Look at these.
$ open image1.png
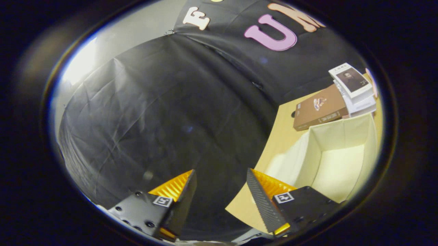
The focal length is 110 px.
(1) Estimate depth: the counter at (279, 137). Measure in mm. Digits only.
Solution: 566
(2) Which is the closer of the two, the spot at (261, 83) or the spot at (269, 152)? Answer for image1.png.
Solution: spot at (269, 152)
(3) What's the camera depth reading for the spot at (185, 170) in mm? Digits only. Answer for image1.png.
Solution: 519
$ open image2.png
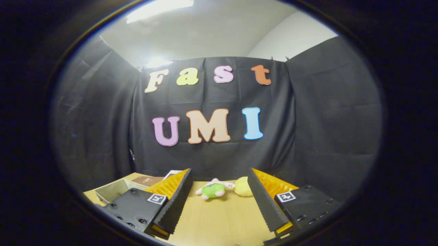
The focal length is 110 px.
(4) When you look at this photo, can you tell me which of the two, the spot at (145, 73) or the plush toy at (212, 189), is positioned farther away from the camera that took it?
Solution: spot at (145, 73)
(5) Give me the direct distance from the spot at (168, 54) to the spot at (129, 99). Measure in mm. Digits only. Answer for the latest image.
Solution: 2072
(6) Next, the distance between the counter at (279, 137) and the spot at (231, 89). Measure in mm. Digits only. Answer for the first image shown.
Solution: 463
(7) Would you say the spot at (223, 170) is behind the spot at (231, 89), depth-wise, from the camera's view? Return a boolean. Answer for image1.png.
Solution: False
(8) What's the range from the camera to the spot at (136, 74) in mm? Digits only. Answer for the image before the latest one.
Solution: 491
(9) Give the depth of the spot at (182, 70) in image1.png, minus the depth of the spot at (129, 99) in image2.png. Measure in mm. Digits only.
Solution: -306
